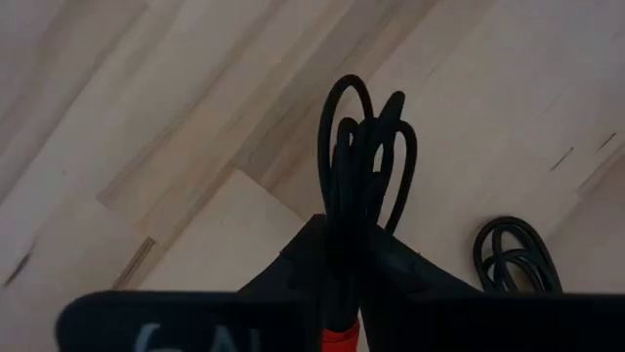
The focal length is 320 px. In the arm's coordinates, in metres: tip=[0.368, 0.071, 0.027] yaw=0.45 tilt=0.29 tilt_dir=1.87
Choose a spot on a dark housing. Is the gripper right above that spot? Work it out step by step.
Dark housing: at (195, 328)
Going straight down, the gripper lands at: (333, 215)
Error right in the picture ≈ -0.025 m
Error up in the picture ≈ 0.008 m (measured parallel to the ground, though from here the point appears below the landing spot)
Picture right, in the arm's axes = (cos(yaw), sin(yaw)) = (cos(0.45), sin(0.45)) = (0.900, 0.435)
Picture up, in the arm's axes = (-sin(yaw), cos(yaw)) = (-0.435, 0.900)
Move = error right × picture right + error up × picture up = -0.025 × (0.900, 0.435) + 0.008 × (-0.435, 0.900) = (-0.026, -0.004) m
New position = tip + move = (0.368, 0.071) + (-0.026, -0.004) = (0.342, 0.067) m
Length of the move = √((-0.026)² + (-0.004)²) = 0.026 m
Lined up (within 0.02 m)? 0.026 ≥ 0.02, so no
